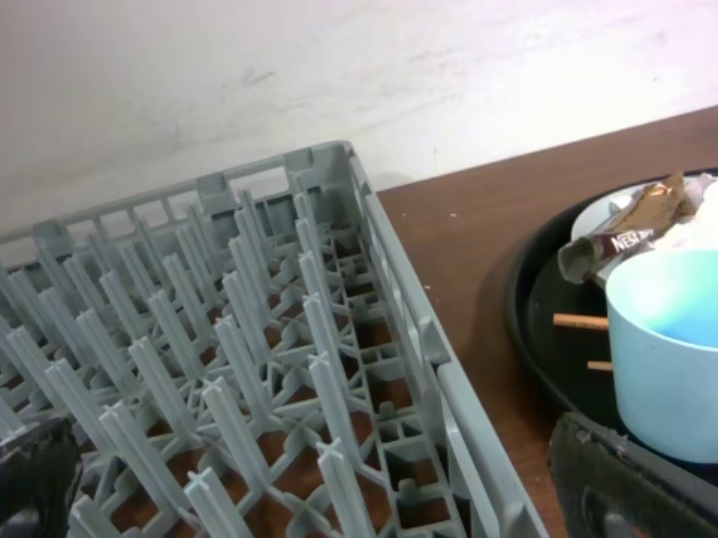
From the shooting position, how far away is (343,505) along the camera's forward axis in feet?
0.646

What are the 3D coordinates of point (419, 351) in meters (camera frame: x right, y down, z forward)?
(0.029, 0.041, 0.242)

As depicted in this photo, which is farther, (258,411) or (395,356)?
(395,356)

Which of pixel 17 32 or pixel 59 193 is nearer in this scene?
pixel 17 32

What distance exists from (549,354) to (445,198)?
11.03 inches

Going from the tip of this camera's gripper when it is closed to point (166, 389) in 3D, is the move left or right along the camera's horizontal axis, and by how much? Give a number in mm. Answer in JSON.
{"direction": "left", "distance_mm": 111}

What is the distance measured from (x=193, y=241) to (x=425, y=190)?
277mm

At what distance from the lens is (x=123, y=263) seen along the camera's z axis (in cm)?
50.4

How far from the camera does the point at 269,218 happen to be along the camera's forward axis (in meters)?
0.528

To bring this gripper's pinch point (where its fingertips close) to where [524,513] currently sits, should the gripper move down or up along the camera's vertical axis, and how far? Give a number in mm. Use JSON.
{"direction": "down", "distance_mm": 36}

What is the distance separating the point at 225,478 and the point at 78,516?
0.081 m

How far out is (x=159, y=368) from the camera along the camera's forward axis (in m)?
0.287

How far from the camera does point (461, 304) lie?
39.4cm

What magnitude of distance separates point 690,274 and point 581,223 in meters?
0.163

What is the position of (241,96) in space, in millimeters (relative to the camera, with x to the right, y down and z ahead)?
(-136, -199, 550)

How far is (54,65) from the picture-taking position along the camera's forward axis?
508 millimetres

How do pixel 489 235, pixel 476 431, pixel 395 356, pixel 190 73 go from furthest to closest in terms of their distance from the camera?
pixel 190 73
pixel 489 235
pixel 395 356
pixel 476 431

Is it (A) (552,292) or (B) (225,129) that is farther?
(B) (225,129)

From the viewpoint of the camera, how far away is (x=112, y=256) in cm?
50.3

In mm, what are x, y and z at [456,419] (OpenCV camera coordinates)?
(35, 55, 181)

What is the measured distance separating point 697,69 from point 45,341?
2.553 ft

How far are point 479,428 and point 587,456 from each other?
8.6cm

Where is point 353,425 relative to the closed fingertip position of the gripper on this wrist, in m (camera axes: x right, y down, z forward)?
(0.005, 0.062, 0.202)

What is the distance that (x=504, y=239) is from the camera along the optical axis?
0.462 meters

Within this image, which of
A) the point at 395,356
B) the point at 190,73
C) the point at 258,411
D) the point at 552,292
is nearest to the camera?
the point at 258,411

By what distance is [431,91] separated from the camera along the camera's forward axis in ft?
1.880

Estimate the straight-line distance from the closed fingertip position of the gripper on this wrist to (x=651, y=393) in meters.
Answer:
0.198
